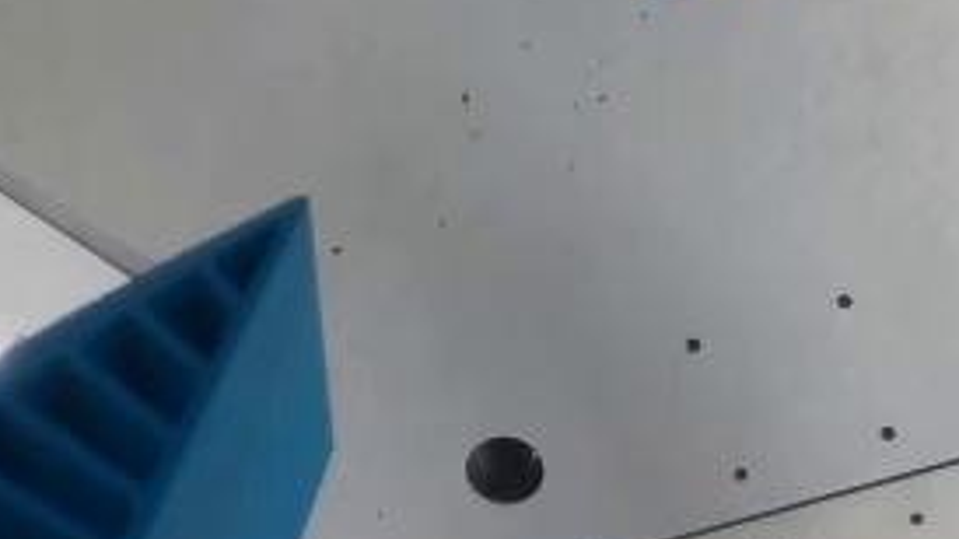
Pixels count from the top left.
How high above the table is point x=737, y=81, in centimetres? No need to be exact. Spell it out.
Zero centimetres

